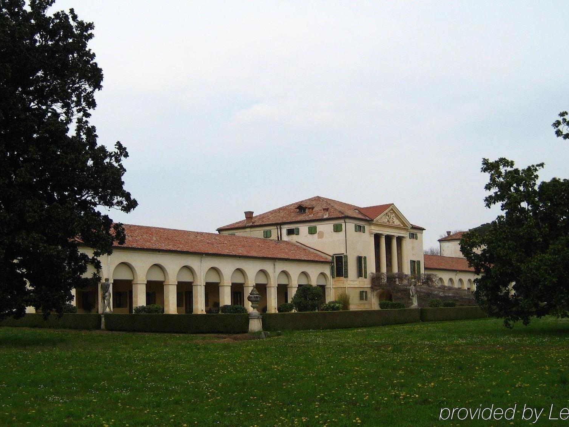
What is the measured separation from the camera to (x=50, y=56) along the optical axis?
21153 millimetres

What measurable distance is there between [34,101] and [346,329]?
18585mm

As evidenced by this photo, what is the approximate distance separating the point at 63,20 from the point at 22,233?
311 inches

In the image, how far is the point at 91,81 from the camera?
2181 cm

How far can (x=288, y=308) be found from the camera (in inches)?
1731

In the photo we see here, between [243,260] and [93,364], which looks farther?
[243,260]

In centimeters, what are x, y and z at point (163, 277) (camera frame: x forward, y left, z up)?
(4062, 797, -419)

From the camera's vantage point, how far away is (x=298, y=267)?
5160cm

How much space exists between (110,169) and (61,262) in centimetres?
374

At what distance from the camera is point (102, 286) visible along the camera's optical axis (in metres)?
31.4

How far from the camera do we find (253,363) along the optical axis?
50.1 feet

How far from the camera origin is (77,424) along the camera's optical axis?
909 cm

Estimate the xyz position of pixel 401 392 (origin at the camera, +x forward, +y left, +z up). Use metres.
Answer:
(11.18, -2.09, -3.19)

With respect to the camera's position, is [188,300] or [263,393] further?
[188,300]

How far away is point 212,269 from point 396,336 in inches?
848

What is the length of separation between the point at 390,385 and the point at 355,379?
887mm

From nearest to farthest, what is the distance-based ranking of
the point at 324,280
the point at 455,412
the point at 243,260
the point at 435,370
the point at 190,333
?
1. the point at 455,412
2. the point at 435,370
3. the point at 190,333
4. the point at 243,260
5. the point at 324,280

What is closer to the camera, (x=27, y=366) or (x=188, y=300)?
(x=27, y=366)

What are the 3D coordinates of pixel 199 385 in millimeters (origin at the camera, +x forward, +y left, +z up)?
(12183, 1678, -3383)

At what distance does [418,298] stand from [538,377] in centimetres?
4193

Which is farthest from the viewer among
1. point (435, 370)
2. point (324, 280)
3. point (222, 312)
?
point (324, 280)

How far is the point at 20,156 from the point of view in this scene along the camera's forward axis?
20.6 metres

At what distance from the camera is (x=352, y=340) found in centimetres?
2257
